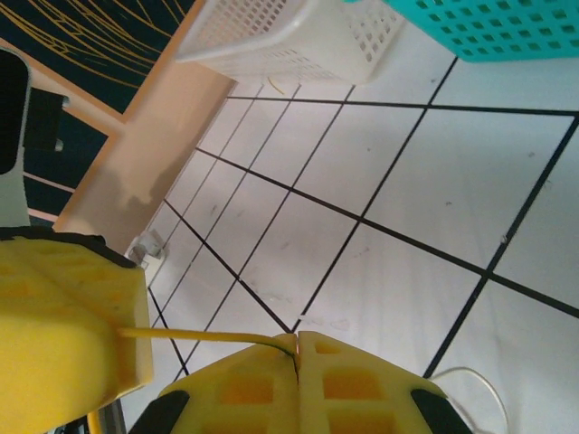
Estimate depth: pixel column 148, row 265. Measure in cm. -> 47.0 centimeters
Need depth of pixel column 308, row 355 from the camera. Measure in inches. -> 3.0 inches
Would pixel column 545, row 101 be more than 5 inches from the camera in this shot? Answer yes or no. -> Yes
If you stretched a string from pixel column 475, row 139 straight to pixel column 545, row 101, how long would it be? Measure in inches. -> 1.6 inches
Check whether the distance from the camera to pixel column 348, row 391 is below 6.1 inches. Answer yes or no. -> Yes
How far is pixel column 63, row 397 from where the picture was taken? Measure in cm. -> 6.6 centimeters
